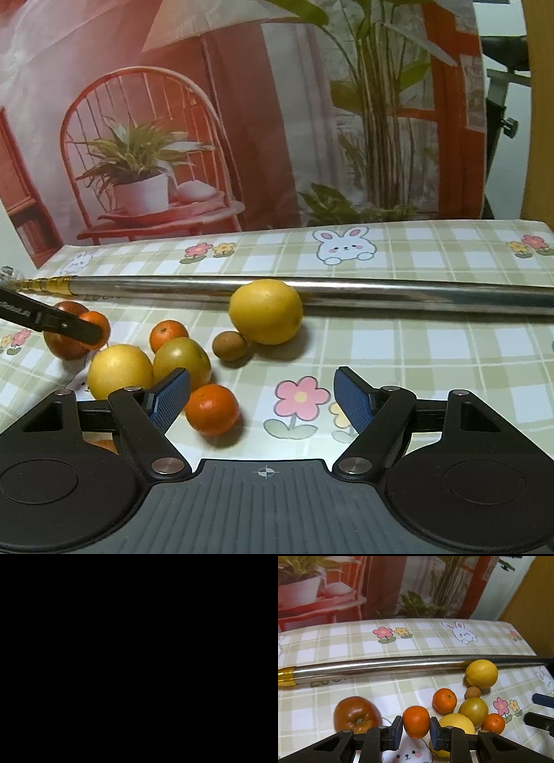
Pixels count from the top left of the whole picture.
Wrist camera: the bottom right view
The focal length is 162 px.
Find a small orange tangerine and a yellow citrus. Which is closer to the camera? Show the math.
Small orange tangerine: at (415, 724), depth ≈ 14.4 cm
Yellow citrus: at (458, 722), depth ≈ 18.7 cm
Depths: 14.4 < 18.7
Closer to the camera: small orange tangerine
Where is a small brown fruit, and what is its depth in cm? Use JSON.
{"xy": [472, 692], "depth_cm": 25.7}
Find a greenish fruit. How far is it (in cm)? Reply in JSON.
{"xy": [473, 711], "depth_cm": 21.4}
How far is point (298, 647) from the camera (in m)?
0.248
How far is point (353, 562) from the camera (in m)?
0.332
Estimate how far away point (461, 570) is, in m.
0.465
